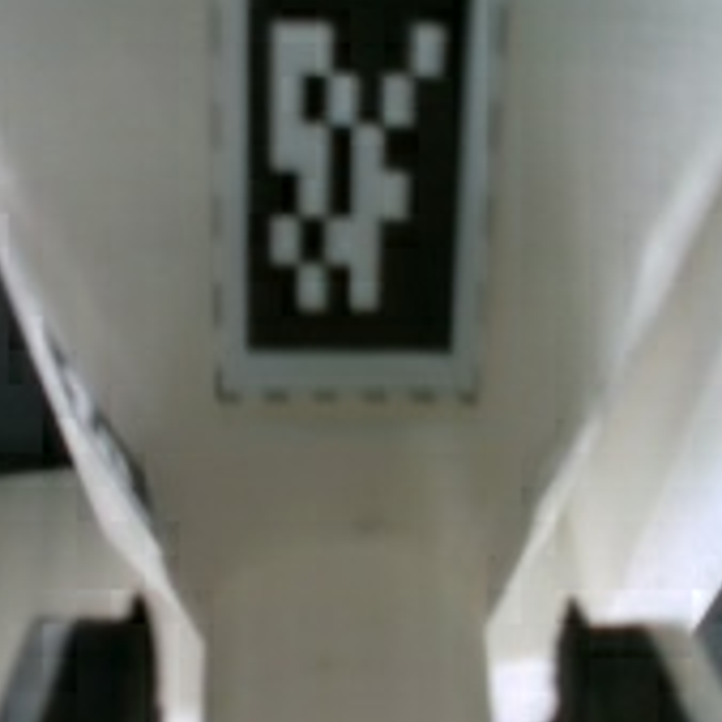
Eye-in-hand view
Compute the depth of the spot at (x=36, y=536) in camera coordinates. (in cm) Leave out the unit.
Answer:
12.9
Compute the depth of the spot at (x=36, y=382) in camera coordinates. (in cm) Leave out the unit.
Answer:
12.2
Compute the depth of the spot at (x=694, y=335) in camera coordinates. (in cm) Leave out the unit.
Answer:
9.3
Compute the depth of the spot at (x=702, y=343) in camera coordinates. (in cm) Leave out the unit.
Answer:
9.3
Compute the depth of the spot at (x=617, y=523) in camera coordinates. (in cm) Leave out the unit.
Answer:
11.7
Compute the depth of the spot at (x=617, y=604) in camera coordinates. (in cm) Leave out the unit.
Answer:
12.2
